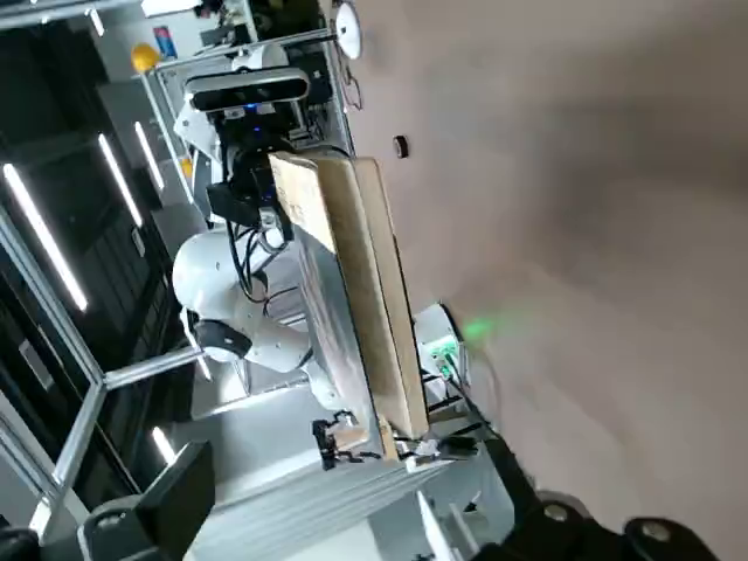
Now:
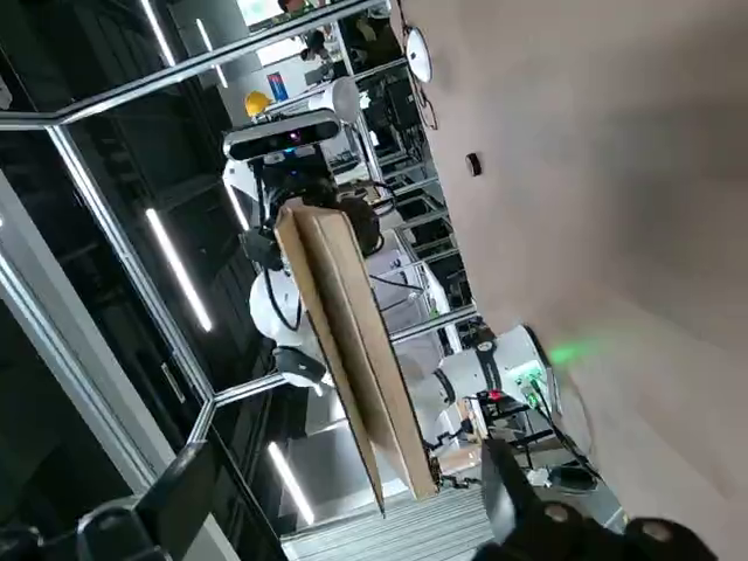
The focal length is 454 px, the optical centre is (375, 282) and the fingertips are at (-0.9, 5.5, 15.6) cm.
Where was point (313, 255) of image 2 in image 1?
[334, 200]
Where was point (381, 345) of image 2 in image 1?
[398, 293]
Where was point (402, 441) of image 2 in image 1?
[406, 386]
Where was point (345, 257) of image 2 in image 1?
[371, 202]
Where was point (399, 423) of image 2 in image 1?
[405, 370]
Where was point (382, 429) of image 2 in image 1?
[387, 379]
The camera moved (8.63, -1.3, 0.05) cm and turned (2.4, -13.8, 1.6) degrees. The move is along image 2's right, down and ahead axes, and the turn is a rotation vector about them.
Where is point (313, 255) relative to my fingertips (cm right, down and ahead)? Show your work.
Match in image 1: (334, 200)
Lens distortion: small
Corrected for the turn = (334, 200) rotated by (-2.4, 13.8, -1.6) degrees = (442, 219)
Parallax in x = 442 - 313 = 129 px
Pixels from centre = 442 - 375 = 67 px
Depth = (focal length × move right - pixels from centre × move ahead) / parallax = (454 × 8.63 - 67 × 0.05) / 129 = (3918.02 - 3.35) / 129 = 3914.67 / 129 = 30.3 cm
Right of the camera = (x - centre x) × depth / focal length = (313 - 375) × 30.3 / 454 = -4.1 cm
Down from the camera = (y - centre y) × depth / focal length = (255 - 282) × 30.3 / 454 = -1.8 cm
From the fingertips = (right, down, depth) - fingertips = (-4.1, -1.8, 30.3) - (-0.9, 5.5, 15.6) = (-3.2, -7.3, 14.7) cm
Between the fingers? no
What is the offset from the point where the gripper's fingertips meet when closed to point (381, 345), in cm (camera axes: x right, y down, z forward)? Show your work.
Match in image 1: (398, 293)
Lens distortion: small
Corrected for the turn = (398, 293) rotated by (-2.4, 13.8, -1.6) degrees = (512, 311)
Parallax in x = 512 - 381 = 131 px
Pixels from centre = 512 - 375 = 137 px
Depth = (focal length × move right - pixels from centre × move ahead) / parallax = (454 × 8.63 - 137 × 0.05) / 131 = (3918.02 - 6.85) / 131 = 3911.17 / 131 = 29.9 cm
Right of the camera = (x - centre x) × depth / focal length = (381 - 375) × 29.9 / 454 = 0.4 cm
Down from the camera = (y - centre y) × depth / focal length = (345 - 282) × 29.9 / 454 = 4.1 cm
From the fingertips = (right, down, depth) - fingertips = (0.4, 4.1, 29.9) - (-0.9, 5.5, 15.6) = (1.3, -1.4, 14.3) cm
Between the fingers? no
